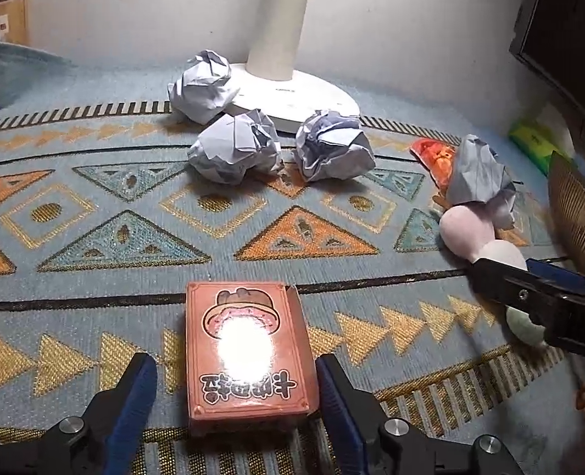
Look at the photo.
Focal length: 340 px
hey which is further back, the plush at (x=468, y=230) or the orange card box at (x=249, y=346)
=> plush
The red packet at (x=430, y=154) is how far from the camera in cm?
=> 29.8
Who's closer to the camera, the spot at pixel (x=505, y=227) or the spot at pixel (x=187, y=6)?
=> spot at pixel (x=505, y=227)
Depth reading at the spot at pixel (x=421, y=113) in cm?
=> 43.4
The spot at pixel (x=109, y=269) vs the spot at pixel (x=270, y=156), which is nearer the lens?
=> spot at pixel (x=109, y=269)
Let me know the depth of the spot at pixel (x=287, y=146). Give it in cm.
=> 25.7
